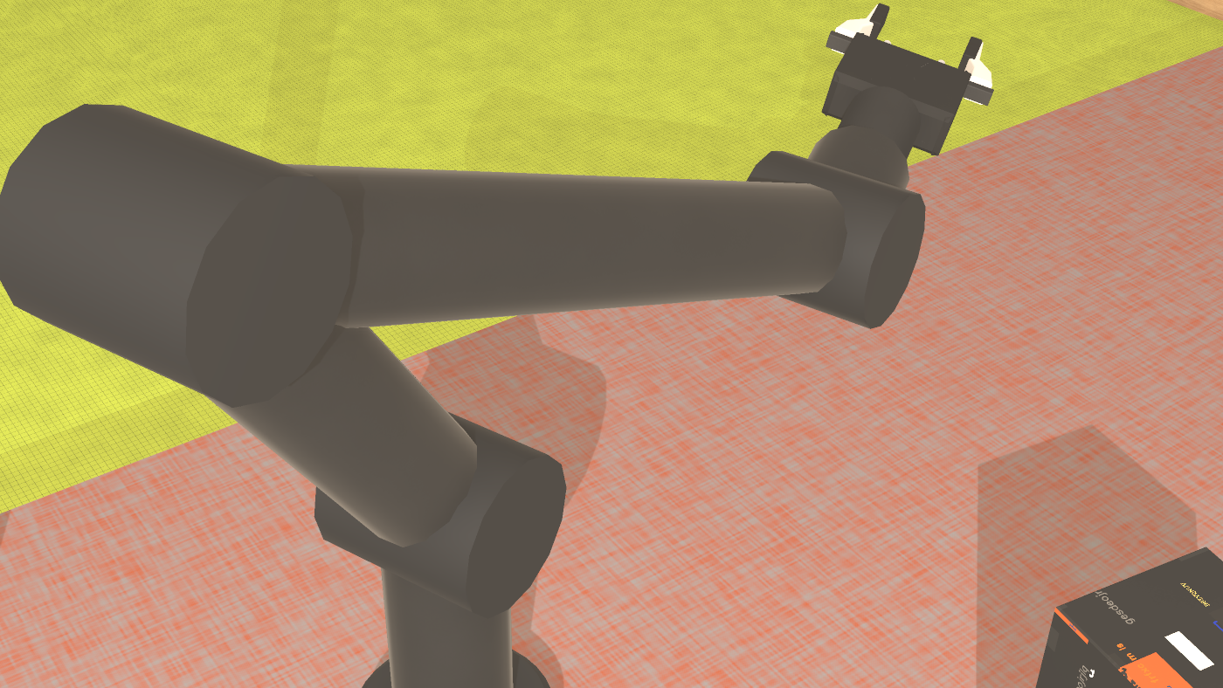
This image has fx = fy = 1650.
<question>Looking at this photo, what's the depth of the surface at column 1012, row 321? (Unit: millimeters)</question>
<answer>around 1091 mm</answer>
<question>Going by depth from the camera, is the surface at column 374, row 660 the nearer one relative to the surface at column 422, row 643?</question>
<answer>no</answer>
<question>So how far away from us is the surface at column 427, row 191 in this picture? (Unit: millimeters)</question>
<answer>around 565 mm</answer>
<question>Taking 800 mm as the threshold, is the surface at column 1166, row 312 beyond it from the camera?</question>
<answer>yes</answer>
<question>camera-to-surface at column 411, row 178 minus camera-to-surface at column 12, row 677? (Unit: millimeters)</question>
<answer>around -260 mm</answer>
